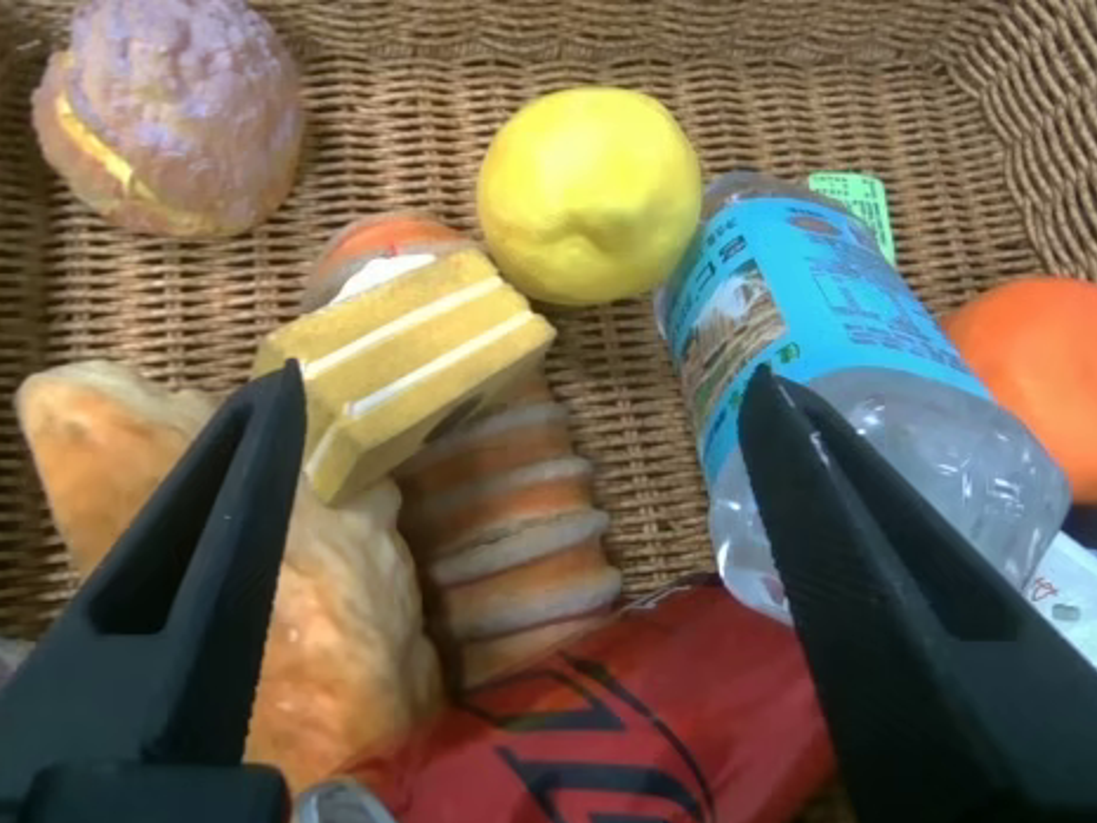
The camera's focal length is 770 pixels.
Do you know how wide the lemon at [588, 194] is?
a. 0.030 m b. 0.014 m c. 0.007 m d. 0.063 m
d. 0.063 m
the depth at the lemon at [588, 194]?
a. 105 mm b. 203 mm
b. 203 mm
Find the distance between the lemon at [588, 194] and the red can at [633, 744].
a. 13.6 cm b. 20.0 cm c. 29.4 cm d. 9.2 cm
a. 13.6 cm
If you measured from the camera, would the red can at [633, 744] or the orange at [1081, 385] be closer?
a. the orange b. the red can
b. the red can
